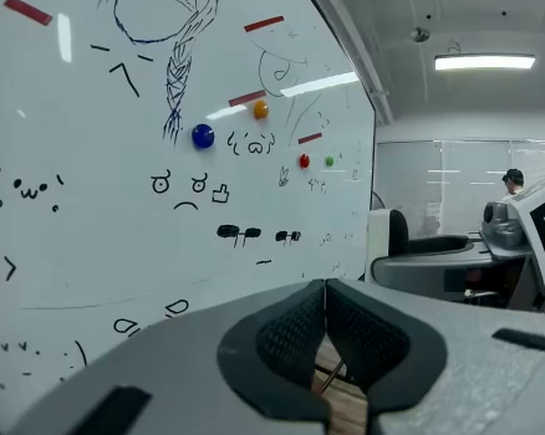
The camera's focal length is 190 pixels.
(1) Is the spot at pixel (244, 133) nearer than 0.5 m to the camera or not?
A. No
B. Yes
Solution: B.
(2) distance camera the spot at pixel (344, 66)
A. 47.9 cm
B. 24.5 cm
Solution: A.
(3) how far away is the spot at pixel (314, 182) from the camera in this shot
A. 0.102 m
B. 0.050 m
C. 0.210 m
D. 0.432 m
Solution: D.
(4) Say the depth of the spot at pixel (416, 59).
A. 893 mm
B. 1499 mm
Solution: B.
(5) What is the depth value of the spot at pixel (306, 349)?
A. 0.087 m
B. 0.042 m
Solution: A.
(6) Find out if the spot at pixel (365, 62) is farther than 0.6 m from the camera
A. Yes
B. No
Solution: A.
